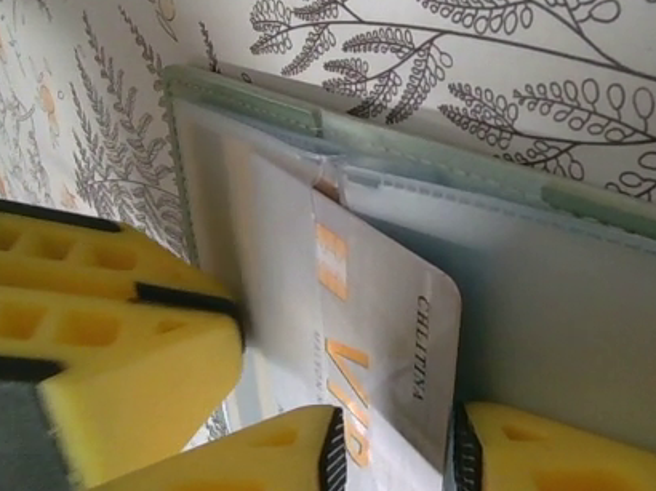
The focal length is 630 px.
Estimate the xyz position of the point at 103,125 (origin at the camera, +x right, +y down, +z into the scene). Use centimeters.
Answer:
(-7.1, -3.9, 20.4)

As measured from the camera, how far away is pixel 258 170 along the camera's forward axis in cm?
11.9

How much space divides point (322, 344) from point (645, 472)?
6.0cm

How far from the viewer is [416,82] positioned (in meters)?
0.088

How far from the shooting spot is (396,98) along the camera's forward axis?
0.092m

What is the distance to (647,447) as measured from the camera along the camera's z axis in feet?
0.239

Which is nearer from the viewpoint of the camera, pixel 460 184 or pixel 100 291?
pixel 460 184

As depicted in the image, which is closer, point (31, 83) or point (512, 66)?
point (512, 66)

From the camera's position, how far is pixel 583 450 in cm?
7.3

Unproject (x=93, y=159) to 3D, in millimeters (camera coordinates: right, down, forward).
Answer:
(-81, -30, 224)

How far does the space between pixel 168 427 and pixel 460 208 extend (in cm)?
7.5

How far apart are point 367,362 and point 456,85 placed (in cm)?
4.7

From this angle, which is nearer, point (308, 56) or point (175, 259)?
point (308, 56)

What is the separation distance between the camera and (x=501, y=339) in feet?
0.274

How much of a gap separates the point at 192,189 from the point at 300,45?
5.9 centimetres

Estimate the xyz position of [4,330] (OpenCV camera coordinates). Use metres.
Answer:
(-0.057, 0.015, 0.117)

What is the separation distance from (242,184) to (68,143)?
0.475ft

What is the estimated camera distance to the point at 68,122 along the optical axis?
0.767 feet

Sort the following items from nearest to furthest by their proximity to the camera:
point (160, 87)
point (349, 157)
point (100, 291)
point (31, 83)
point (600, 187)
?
1. point (600, 187)
2. point (349, 157)
3. point (100, 291)
4. point (160, 87)
5. point (31, 83)

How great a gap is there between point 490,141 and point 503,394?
3.5 centimetres

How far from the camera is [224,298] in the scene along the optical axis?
0.139 metres

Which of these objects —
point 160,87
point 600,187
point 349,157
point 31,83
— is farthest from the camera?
point 31,83

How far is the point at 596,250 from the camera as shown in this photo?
69 millimetres
